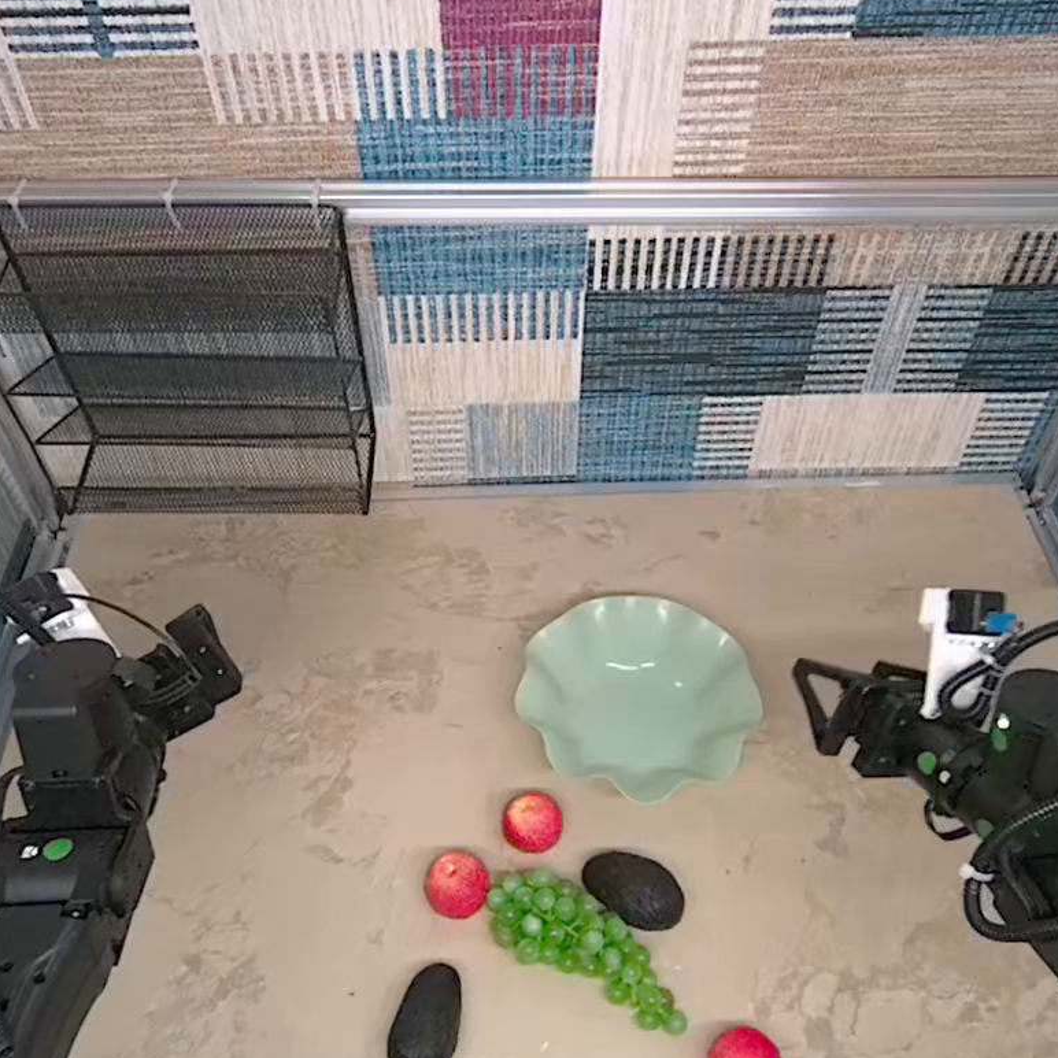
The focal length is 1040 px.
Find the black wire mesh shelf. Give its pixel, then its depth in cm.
(140, 357), 112.5 cm
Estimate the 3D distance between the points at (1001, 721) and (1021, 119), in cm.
60.8
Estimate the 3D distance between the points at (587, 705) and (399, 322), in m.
0.45
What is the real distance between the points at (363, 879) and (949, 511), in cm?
79.3
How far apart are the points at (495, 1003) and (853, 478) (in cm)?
77.1
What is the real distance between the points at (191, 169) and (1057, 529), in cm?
104.4
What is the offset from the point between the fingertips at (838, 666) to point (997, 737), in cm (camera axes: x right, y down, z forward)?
4.0, 3.1, -18.2
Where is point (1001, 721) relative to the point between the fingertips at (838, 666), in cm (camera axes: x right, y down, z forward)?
4.0, 2.0, -18.8
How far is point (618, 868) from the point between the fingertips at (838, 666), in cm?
25.3
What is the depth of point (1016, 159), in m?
0.96
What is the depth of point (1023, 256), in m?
1.04
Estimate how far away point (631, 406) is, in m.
1.20
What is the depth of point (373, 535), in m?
1.18
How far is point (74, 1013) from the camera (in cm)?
52.6
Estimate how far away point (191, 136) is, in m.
0.93
